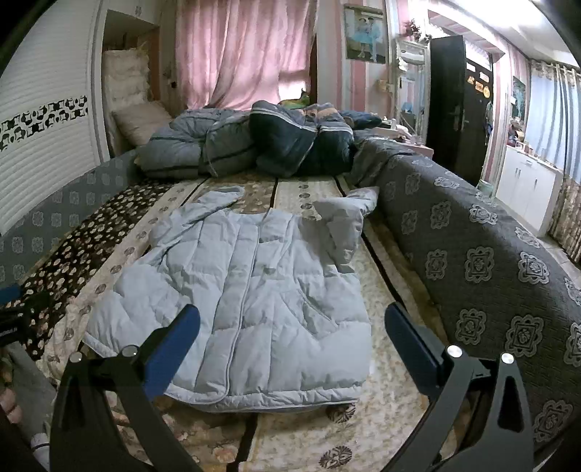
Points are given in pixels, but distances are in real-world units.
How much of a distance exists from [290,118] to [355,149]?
391 millimetres

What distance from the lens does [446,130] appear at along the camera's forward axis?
168.7cm

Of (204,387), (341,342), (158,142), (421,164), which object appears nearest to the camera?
(204,387)

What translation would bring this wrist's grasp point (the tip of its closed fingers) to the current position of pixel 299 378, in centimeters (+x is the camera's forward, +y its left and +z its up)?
(13.2, -1.0, -15.3)

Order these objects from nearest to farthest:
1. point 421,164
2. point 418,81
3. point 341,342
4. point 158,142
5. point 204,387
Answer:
point 204,387
point 341,342
point 421,164
point 158,142
point 418,81

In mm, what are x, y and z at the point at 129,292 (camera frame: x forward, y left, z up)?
(380, 347, -114)

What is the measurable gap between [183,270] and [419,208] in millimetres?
625

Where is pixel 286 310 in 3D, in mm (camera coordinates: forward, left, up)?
(388, 8, -128)

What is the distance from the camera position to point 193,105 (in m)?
1.77

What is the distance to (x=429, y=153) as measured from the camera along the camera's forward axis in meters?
1.33

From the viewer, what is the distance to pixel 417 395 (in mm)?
263

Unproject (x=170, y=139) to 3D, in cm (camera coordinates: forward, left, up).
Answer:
(116.9, 76.5, 62.8)

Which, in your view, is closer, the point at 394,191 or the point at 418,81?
the point at 394,191

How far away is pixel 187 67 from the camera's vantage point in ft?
4.93

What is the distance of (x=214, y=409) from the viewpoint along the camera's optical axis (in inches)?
9.35

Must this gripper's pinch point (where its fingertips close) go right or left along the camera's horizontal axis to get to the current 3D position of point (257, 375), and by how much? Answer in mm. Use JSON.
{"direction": "left", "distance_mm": 47}

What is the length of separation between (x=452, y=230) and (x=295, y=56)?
82.90 inches

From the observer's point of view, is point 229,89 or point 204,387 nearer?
point 204,387

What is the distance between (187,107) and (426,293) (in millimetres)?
2353

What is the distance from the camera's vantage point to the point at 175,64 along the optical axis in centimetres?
148.2

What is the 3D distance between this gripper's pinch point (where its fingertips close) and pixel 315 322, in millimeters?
254

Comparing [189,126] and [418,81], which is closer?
[189,126]

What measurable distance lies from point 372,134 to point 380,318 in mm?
1065

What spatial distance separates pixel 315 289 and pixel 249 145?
0.98m

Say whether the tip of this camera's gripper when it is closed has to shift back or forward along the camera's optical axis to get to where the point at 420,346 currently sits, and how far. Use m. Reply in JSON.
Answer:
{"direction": "back", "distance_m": 0.056}

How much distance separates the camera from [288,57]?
159.9 centimetres

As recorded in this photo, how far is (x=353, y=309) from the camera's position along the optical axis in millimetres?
387
